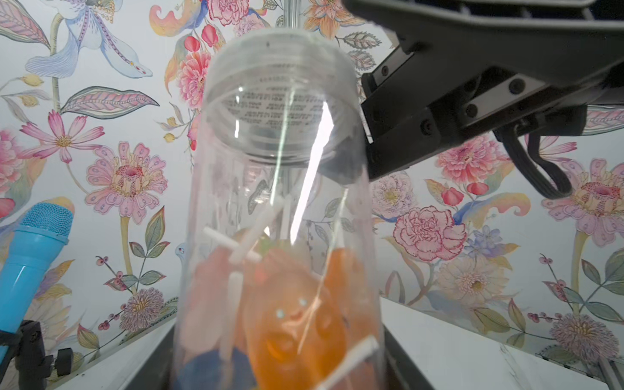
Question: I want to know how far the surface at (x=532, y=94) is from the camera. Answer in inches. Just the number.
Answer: 4.4

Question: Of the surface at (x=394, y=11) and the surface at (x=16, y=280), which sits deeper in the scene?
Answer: surface at (x=16, y=280)

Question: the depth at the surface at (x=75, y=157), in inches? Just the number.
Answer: 16.7

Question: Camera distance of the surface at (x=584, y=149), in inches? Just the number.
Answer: 23.3

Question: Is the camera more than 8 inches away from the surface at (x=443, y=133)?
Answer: no

